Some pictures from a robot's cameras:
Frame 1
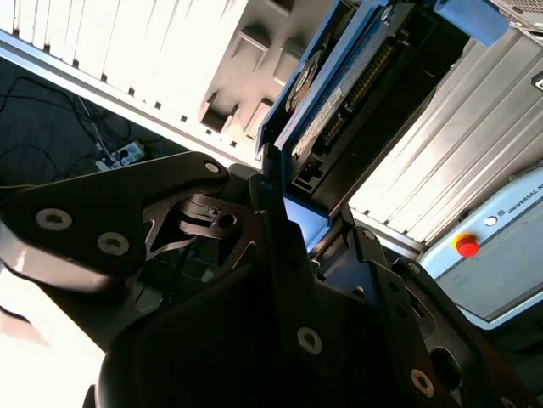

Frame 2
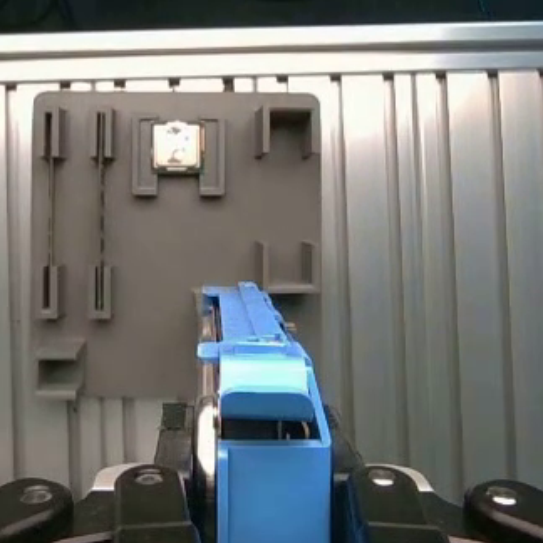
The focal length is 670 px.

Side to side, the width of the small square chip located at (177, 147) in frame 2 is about 3.3 centimeters.
